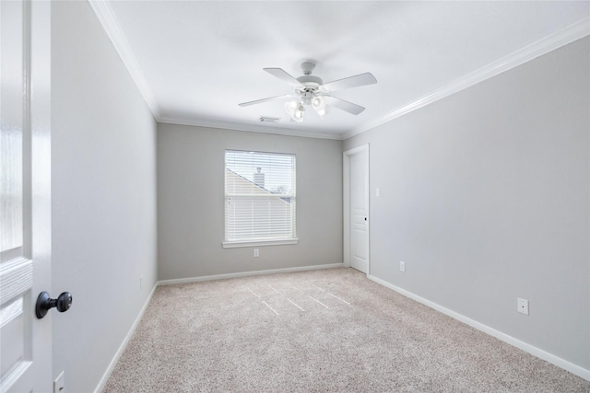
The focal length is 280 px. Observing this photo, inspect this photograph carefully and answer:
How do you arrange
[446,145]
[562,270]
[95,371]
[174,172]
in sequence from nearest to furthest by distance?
[95,371] < [562,270] < [446,145] < [174,172]

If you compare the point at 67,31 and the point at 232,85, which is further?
the point at 232,85

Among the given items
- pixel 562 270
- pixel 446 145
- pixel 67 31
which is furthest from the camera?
pixel 446 145

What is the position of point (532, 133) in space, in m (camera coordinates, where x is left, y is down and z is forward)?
(-1.87, -0.49, 2.20)

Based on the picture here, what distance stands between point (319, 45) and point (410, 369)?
249 cm

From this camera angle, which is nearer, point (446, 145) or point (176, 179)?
point (446, 145)

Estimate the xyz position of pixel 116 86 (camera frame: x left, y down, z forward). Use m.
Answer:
(1.33, -0.82, 2.08)

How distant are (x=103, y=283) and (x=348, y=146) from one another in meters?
4.00

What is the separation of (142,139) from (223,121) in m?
1.42

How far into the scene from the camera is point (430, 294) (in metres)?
3.14

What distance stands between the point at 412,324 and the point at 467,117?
208 centimetres

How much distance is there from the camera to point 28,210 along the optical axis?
689 millimetres

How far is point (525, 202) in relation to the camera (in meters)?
2.24

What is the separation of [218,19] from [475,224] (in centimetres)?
276

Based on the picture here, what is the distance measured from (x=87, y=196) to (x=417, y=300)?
133 inches

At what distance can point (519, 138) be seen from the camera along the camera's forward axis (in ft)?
7.49

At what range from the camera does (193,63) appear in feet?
8.03

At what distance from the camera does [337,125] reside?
4.38 m

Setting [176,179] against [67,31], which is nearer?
[67,31]

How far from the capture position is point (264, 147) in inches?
178

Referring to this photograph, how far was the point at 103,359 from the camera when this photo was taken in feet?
5.92

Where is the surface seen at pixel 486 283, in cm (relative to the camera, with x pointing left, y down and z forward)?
(-174, 80, 254)

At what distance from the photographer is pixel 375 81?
2.10 meters
